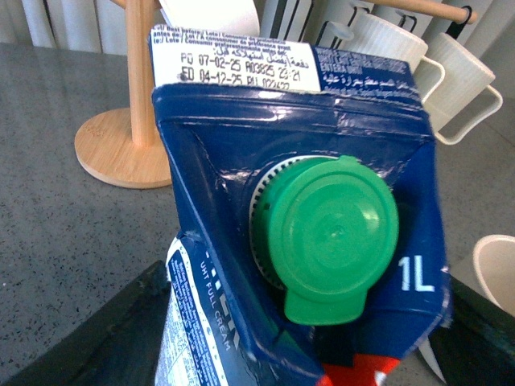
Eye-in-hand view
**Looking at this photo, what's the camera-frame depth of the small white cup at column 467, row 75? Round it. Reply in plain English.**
Close to 0.32 m.

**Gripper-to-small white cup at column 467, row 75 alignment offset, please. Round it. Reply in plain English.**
That's 0.20 m right and 0.02 m up.

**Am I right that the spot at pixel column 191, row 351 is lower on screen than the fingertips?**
Yes.

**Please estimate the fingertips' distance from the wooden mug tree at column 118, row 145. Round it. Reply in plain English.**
approx 0.27 m

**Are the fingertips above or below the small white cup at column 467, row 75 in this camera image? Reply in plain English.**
In the camera image, the fingertips are below the small white cup at column 467, row 75.

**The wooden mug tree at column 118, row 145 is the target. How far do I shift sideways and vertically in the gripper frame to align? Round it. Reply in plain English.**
Move 0.15 m left and 0.04 m down.

